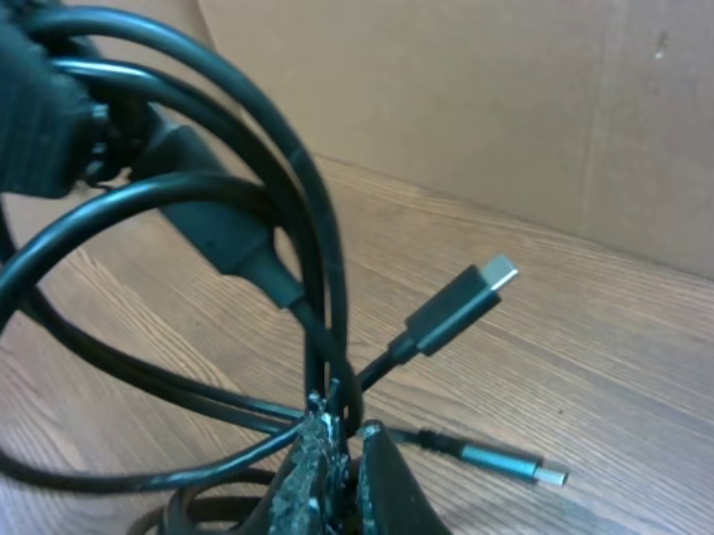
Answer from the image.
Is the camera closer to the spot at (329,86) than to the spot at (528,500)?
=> No
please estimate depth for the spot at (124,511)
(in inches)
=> 18.2 inches
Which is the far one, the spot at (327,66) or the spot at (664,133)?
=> The spot at (327,66)
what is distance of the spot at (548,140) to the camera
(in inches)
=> 20.4 inches
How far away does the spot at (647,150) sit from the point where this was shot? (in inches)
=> 17.8 inches
